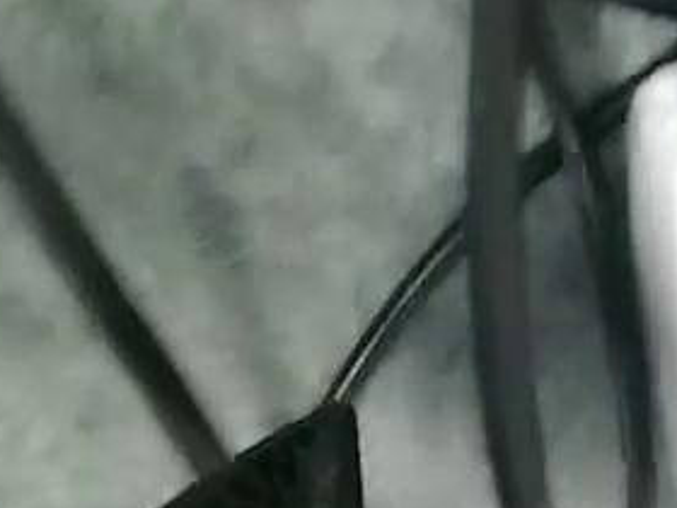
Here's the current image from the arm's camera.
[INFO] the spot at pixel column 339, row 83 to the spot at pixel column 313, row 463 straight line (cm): 4.2
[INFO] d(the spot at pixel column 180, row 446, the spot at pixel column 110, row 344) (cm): 1.6
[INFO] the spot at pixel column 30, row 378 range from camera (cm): 13.9
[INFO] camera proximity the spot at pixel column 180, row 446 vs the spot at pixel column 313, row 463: spot at pixel column 313, row 463
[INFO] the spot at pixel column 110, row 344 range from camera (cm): 13.6
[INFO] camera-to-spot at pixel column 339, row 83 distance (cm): 12.1
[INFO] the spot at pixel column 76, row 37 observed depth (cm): 12.2
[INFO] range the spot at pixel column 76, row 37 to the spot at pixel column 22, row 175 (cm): 1.8
